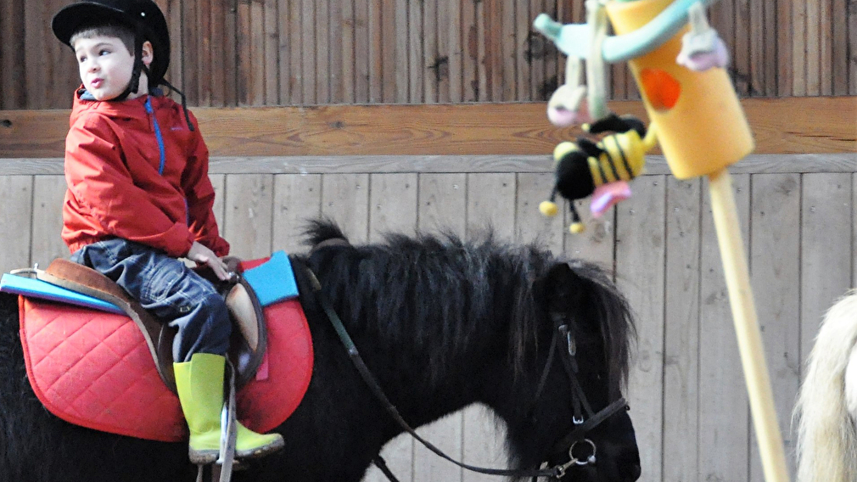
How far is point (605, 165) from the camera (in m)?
9.805
